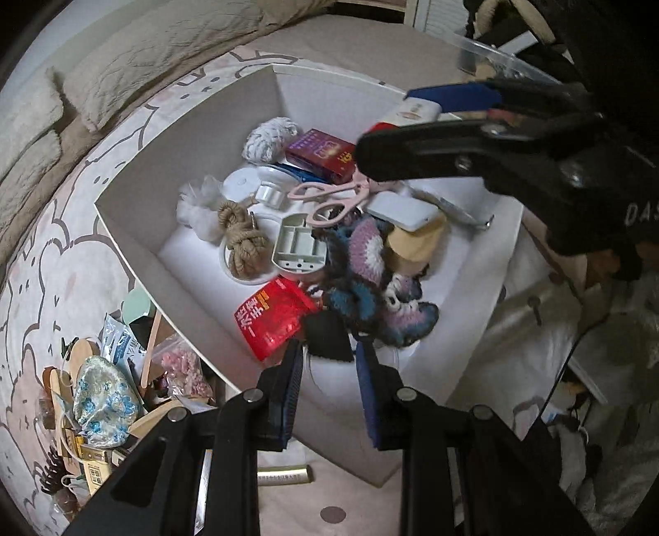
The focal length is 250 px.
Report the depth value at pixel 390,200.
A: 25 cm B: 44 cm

A

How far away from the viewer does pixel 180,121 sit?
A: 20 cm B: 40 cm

A

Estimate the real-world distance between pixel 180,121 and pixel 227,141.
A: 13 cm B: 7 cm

B

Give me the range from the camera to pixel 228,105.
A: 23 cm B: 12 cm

A

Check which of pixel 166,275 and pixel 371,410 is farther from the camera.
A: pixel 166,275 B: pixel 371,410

A

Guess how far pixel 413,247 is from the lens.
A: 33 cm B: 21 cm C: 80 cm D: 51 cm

B

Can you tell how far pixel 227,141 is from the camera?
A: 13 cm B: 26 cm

B

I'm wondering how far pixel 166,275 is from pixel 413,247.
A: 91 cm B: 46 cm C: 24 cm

C

